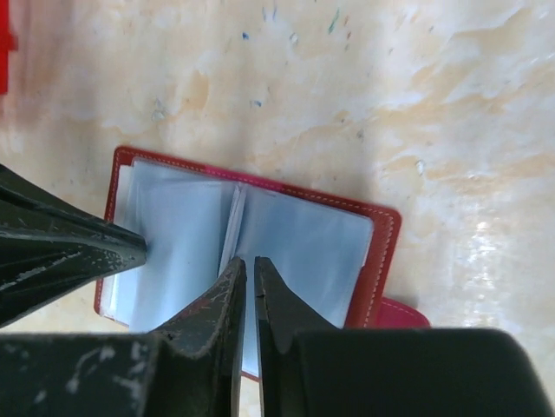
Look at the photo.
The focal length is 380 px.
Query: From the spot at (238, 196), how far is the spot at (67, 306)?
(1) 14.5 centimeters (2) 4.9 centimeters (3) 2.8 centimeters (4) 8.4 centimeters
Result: 1
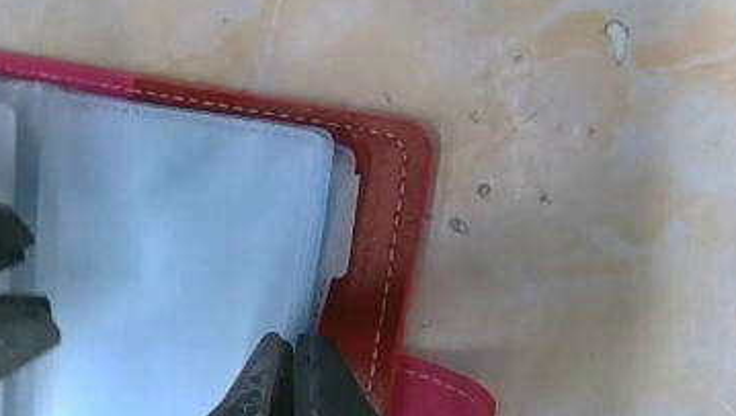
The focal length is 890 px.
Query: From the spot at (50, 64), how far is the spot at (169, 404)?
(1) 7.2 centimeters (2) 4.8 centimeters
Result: 1
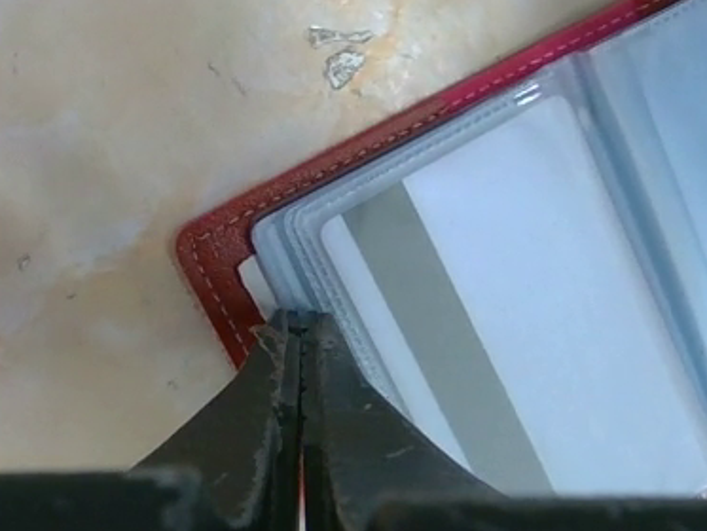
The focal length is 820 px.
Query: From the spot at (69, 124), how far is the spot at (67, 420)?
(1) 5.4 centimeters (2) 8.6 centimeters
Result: 1
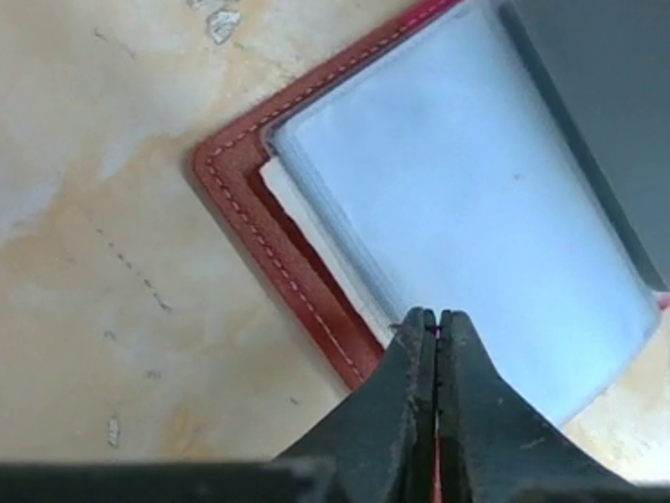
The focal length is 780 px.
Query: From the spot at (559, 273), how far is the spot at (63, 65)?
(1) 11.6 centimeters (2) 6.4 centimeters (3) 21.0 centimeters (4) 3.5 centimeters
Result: 1
